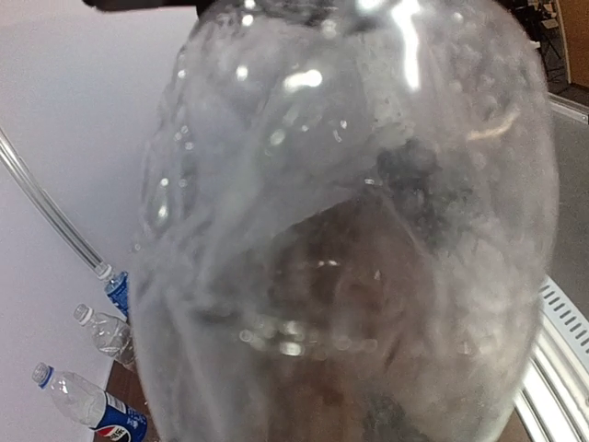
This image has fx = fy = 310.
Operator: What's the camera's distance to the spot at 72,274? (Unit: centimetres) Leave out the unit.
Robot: 63.1
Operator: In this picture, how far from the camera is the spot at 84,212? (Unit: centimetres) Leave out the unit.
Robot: 65.0
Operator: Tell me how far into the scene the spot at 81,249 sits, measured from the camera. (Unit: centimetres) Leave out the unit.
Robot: 68.0
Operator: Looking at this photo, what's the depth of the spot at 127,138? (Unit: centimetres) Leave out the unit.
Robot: 57.2
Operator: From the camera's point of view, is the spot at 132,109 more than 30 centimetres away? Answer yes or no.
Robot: yes
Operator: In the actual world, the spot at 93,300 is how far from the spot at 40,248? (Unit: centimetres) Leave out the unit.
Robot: 19.6
